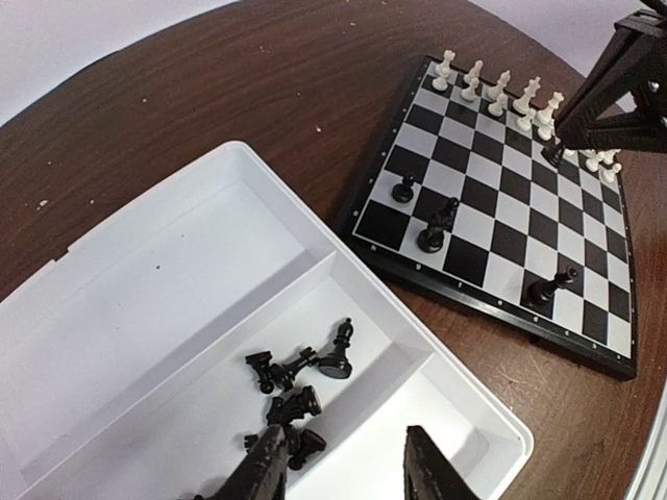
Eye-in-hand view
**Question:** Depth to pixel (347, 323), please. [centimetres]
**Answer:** 21.0 centimetres

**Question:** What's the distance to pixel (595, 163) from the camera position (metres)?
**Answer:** 0.304 metres

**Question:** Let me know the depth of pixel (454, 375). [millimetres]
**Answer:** 179 millimetres

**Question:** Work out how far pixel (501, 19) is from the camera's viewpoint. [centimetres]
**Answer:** 50.7 centimetres

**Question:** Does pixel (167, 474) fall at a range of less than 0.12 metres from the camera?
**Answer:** No

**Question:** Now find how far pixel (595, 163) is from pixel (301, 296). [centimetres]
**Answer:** 33.8 centimetres

